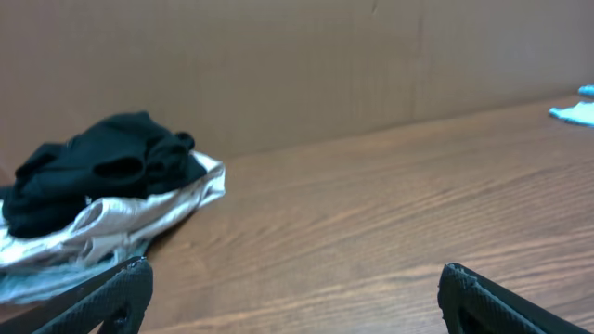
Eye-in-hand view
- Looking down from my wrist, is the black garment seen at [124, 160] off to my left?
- Yes.
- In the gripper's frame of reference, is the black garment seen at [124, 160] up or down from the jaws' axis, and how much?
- 2.5 inches down.
